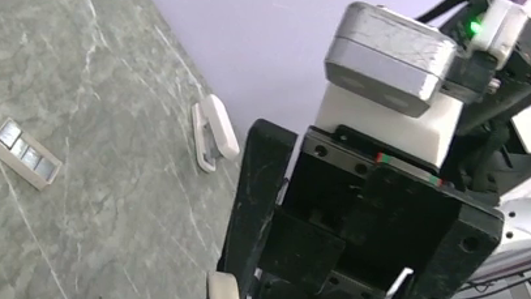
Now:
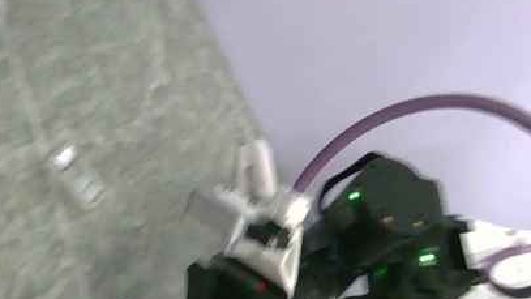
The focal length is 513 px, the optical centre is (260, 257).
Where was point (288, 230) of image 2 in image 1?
moved
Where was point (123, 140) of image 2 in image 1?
[68, 110]
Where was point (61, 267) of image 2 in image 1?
[26, 252]
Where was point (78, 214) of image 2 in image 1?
[35, 193]
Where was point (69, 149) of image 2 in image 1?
[12, 125]
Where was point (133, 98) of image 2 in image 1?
[72, 64]
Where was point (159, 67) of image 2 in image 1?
[94, 28]
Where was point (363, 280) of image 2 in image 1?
hidden
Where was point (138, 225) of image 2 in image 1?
[101, 198]
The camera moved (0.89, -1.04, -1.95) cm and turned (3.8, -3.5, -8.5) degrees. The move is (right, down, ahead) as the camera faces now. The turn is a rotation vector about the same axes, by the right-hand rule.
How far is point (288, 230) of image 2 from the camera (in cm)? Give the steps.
Match in image 1: it moved, so can't triangulate
Depth: about 28.5 cm
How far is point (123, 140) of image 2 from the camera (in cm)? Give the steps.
Match in image 1: (68, 110)
Lens distortion: small
With the camera's turn undone = (68, 110) rotated by (-3.8, 3.5, 8.5) degrees = (126, 125)
Parallax in y = 125 - 140 = -15 px
Pixels from centre = 125 - 257 = -132 px
Depth = (focal length * move down - pixels from centre * move ahead) / parallax = (513 * (-1.04) - (-132) * (-1.95)) / (-15) = (-533.52 - 257.4) / (-15) = -790.92 / (-15) = 52.7 cm
